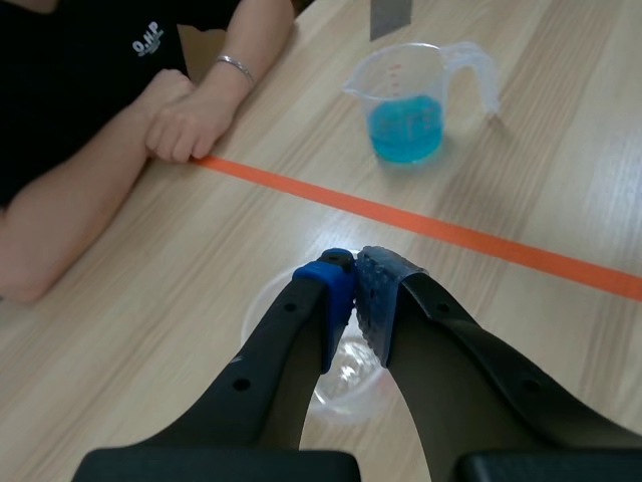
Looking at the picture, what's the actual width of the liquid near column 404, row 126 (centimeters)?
7.0 centimeters
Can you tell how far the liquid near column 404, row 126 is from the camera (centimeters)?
36.2 centimeters
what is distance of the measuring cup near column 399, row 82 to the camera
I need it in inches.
16.3 inches
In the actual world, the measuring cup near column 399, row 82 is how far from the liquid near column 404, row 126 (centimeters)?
8.0 centimeters
